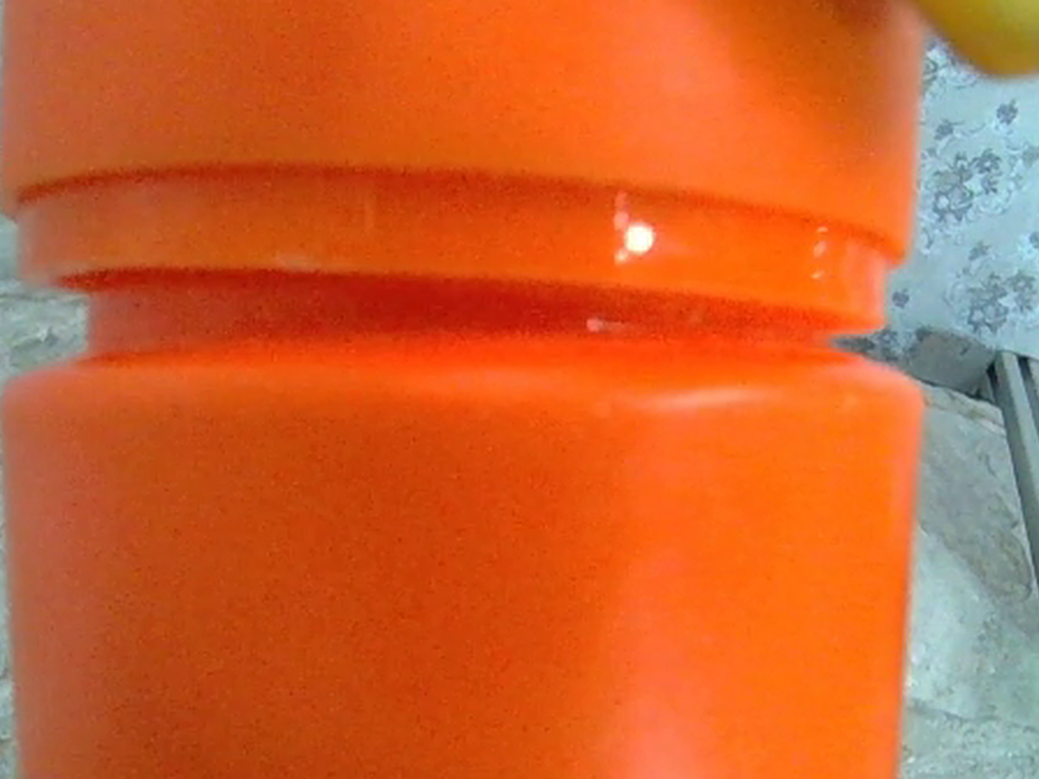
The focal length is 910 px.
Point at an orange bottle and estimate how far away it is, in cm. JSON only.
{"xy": [462, 494], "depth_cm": 4.4}
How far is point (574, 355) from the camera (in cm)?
4.7
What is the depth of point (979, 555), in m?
0.468
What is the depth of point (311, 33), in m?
0.044
